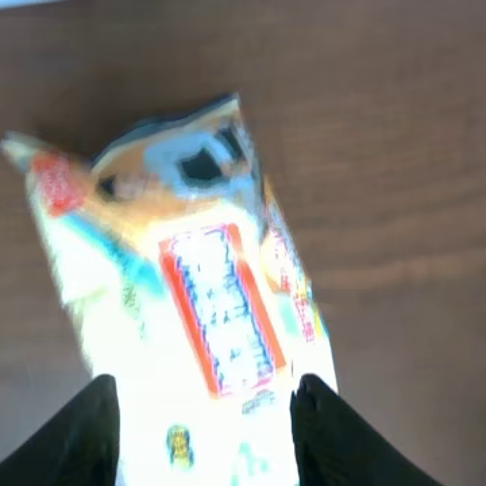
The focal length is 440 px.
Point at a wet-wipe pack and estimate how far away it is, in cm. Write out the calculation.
Position in the image: (181, 278)
Endpoints: (77, 335), (298, 257)
Size in the image = √((298 - 77)² + (335 - 257)²) = 234 px
Actual size ≈ 11.2 cm
Distance = focal length × actual size / size in the image = 440 × 11.2 / 234 = 21.1 cm
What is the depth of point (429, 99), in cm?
28.4
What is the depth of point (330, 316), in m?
0.259
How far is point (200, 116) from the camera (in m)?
0.242
